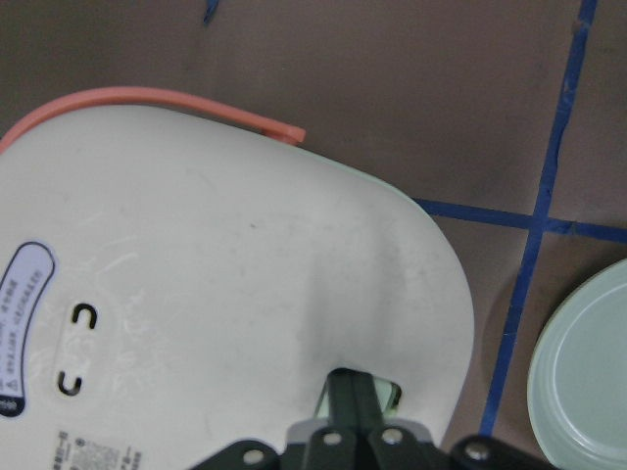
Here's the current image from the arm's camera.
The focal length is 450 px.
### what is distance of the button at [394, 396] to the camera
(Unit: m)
about 0.152 m

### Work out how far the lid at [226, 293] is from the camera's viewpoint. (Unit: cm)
about 14.4 cm

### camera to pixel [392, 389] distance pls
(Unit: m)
about 0.151 m

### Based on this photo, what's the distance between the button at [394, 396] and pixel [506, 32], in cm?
about 25.9 cm

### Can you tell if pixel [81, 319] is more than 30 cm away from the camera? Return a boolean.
false

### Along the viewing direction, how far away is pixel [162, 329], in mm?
about 147 mm

